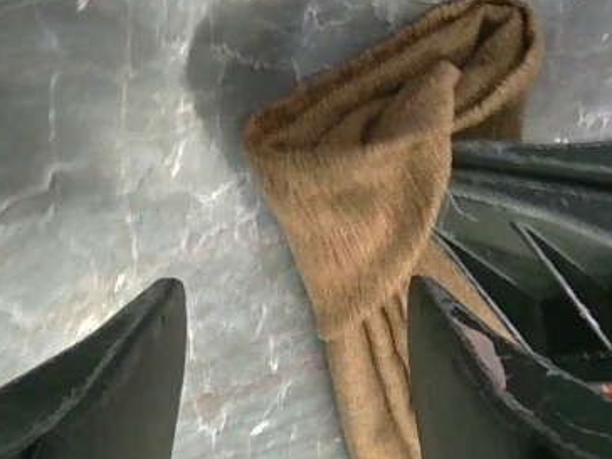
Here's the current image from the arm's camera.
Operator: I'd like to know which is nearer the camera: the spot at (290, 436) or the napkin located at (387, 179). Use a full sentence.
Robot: Weighing the spot at (290, 436) against the napkin located at (387, 179) for camera distance, the nearer is the napkin located at (387, 179).
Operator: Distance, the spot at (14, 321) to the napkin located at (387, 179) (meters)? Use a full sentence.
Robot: The distance separating the spot at (14, 321) and the napkin located at (387, 179) is roughly 0.088 m.
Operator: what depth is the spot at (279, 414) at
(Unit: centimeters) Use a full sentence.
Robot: The estimated depth of the spot at (279, 414) from the camera is 26.2 cm.
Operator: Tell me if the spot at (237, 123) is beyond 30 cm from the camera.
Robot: no
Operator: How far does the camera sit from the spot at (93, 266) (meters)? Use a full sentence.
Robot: From the lens, the spot at (93, 266) is about 0.164 m away.
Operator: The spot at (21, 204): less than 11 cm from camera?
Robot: no
